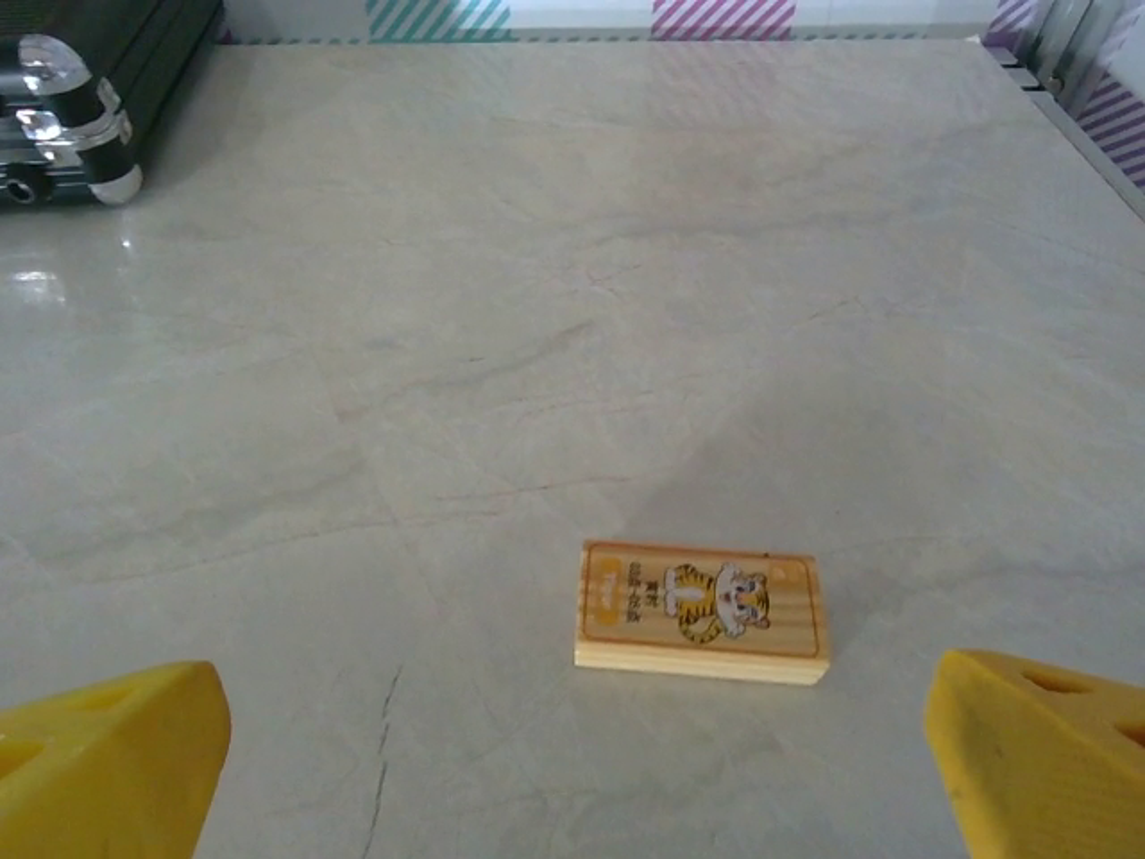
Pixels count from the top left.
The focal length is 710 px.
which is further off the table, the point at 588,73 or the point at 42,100 point at 42,100
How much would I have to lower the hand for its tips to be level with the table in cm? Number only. 8.1
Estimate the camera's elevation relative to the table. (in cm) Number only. 17.5
